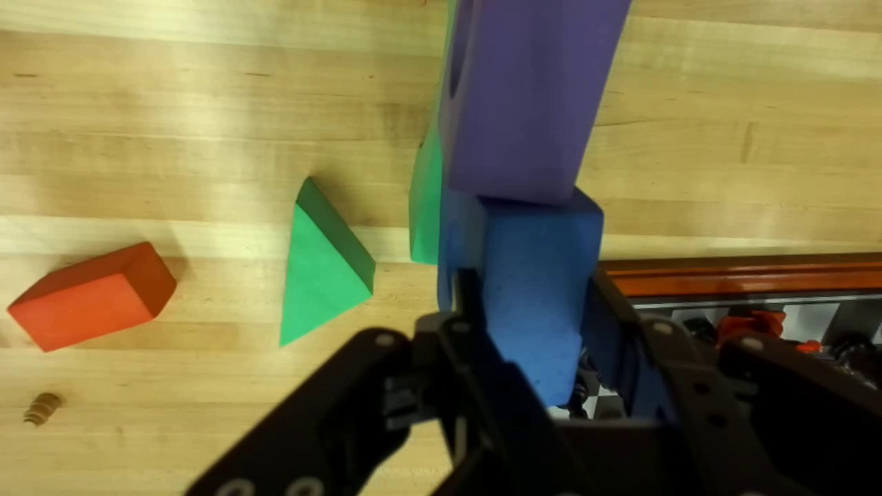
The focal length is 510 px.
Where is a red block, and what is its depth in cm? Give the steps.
Pixel: (105, 295)
Edges: (81, 262), (104, 334)
Span in pixels = √((104 − 81)² + (334 − 262)²) = 76 px
Physical span ≈ 4.7 cm
Distance from the camera = focal length × physical span ÷ span in pixels = 510 × 4.7 ÷ 76 = 31.5 cm
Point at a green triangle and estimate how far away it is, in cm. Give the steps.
Pixel: (329, 283)
Edges: (288, 261), (373, 272)
Span in pixels = √((373 − 288)² + (272 − 261)²) = 86 px
Physical span ≈ 5.3 cm
Distance from the camera = focal length × physical span ÷ span in pixels = 510 × 5.3 ÷ 86 = 31.4 cm
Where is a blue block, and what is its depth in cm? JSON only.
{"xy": [528, 243], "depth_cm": 14.6}
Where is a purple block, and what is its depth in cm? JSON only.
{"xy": [531, 50], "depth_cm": 12.4}
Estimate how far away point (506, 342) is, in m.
0.159
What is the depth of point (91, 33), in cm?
25.7
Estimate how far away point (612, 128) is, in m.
0.299
